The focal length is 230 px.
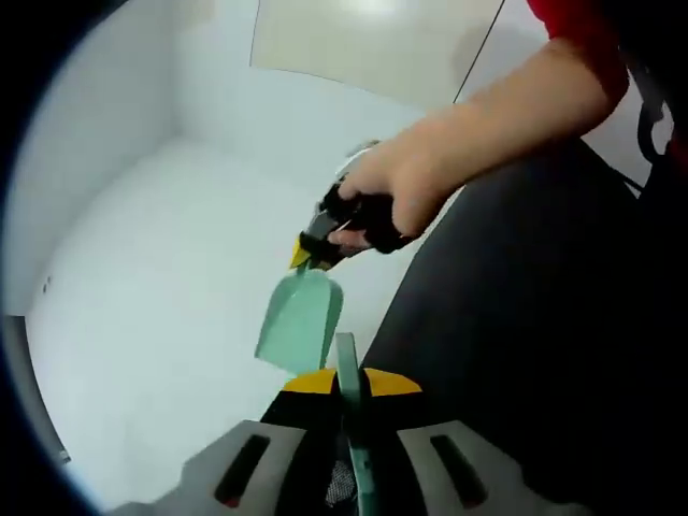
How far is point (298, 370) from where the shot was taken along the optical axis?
0.732 feet

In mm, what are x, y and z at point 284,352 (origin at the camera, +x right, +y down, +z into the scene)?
(-81, 106, 252)

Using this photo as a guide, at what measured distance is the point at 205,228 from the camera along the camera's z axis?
772 mm

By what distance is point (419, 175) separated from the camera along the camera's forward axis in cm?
14.9

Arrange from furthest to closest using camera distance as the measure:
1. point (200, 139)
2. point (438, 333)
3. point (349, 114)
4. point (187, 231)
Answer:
point (200, 139) → point (187, 231) → point (349, 114) → point (438, 333)

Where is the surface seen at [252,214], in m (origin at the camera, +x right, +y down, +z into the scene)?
(-0.418, -0.209, 0.878)

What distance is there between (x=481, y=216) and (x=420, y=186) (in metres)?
0.29

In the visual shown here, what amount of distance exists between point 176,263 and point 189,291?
5.39 inches

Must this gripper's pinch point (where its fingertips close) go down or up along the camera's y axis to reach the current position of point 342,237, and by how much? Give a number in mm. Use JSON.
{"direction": "up", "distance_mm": 79}

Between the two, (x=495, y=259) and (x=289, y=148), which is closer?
(x=495, y=259)

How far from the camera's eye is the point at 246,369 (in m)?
0.57

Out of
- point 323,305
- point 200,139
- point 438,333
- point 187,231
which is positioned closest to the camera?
point 323,305

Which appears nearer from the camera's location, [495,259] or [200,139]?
[495,259]

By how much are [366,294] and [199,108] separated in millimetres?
1209

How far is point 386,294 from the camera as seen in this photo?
0.86 metres

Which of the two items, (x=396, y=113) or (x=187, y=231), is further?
(x=187, y=231)

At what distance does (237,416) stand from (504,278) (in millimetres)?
695

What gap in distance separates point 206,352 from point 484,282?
0.71 metres

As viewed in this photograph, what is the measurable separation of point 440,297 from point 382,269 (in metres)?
0.56

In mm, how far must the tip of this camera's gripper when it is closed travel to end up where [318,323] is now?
117

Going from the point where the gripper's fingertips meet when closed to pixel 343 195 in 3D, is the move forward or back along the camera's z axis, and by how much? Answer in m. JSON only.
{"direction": "forward", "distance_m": 0.096}

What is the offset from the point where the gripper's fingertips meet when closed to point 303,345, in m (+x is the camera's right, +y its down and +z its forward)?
(-0.050, 0.039, 0.112)

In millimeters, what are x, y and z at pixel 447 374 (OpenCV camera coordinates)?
(100, 115, 202)

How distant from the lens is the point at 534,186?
208mm

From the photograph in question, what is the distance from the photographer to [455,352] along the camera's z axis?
217mm

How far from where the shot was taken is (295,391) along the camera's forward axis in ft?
0.27

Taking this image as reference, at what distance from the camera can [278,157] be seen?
85.8 cm
